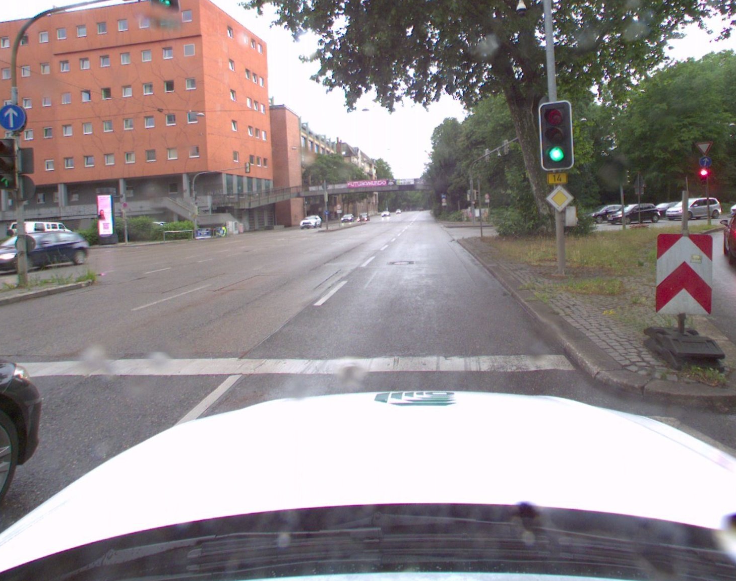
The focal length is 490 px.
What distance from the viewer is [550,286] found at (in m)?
8.50

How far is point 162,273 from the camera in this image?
14.6 m

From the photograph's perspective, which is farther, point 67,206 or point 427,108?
point 67,206

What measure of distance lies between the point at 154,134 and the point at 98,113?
317 inches

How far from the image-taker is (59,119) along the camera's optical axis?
60.2 meters

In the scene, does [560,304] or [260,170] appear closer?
[560,304]

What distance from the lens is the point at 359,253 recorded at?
1821 cm

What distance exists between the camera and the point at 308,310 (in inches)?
310

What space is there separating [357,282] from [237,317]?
11.9 ft

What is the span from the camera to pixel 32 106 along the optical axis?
60.8 m

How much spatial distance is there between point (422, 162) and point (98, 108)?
4258 cm

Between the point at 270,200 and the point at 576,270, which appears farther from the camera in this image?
the point at 270,200

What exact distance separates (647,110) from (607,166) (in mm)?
10305

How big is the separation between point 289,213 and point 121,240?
34593mm

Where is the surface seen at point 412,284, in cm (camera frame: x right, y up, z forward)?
(93, 14, 1021)

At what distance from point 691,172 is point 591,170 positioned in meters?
11.0

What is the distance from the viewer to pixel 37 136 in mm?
61328

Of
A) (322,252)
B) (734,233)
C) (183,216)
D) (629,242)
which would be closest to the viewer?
(734,233)

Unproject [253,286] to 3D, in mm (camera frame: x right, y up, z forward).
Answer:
(-2461, 131, 11018)

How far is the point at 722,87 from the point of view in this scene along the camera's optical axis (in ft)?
170

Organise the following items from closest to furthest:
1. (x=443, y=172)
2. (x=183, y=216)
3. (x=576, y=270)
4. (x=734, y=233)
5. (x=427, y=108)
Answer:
(x=576, y=270)
(x=734, y=233)
(x=427, y=108)
(x=183, y=216)
(x=443, y=172)

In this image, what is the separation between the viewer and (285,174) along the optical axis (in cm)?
7786

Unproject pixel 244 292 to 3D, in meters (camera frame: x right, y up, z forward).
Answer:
(-2.45, 0.02, 10.22)
